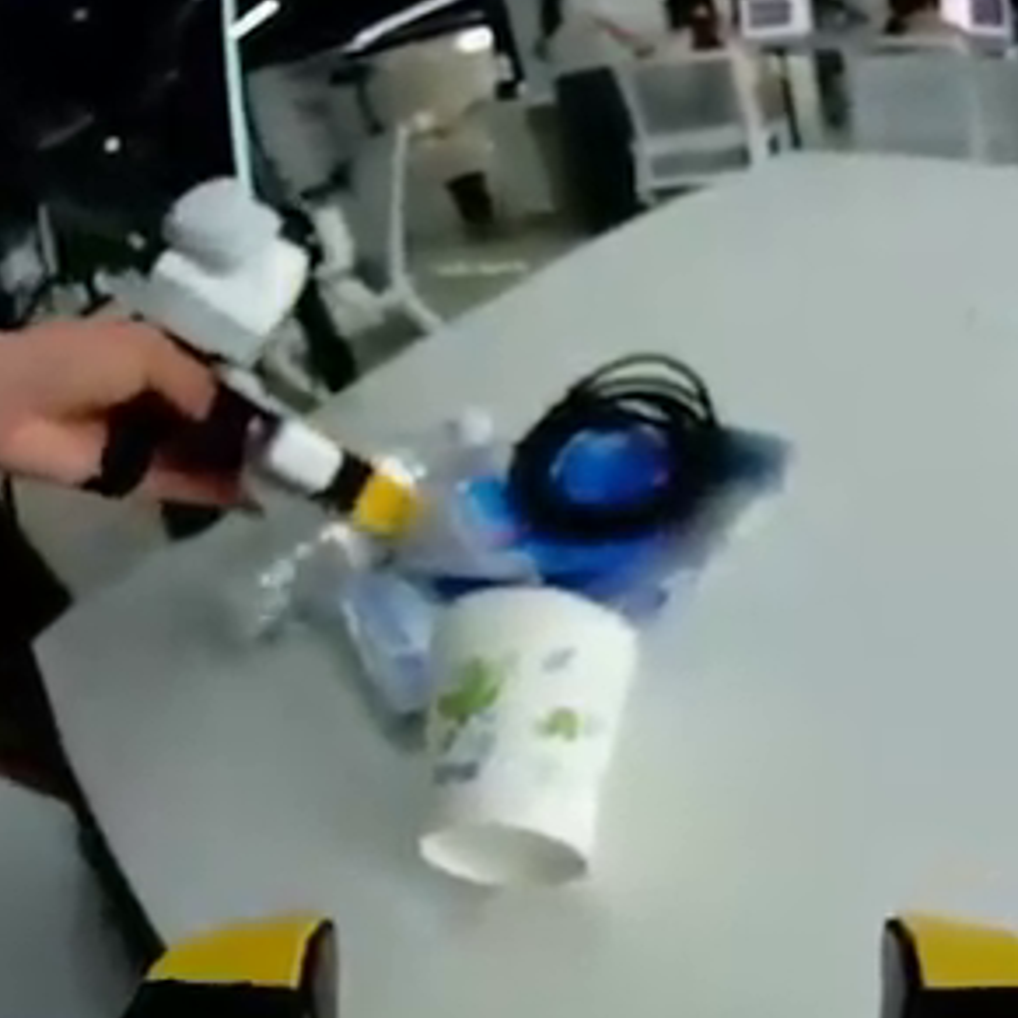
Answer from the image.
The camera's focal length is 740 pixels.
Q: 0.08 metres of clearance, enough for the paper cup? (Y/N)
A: Y
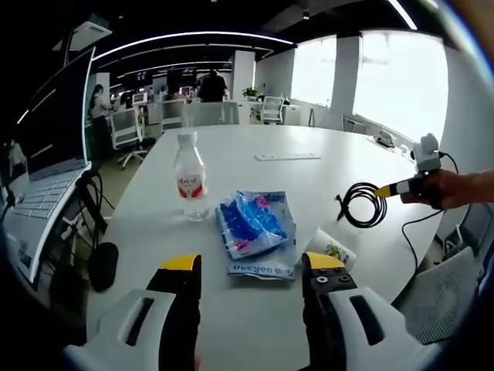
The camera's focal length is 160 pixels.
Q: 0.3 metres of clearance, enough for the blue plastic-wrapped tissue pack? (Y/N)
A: Y
